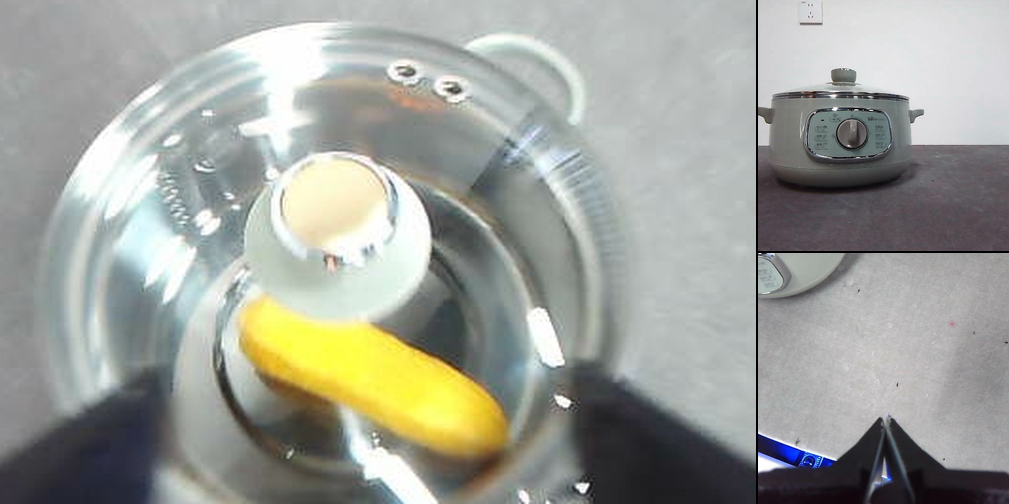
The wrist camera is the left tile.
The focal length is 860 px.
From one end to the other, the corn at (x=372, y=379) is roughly 13.1 centimetres.
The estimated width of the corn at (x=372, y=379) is 3.8 centimetres.
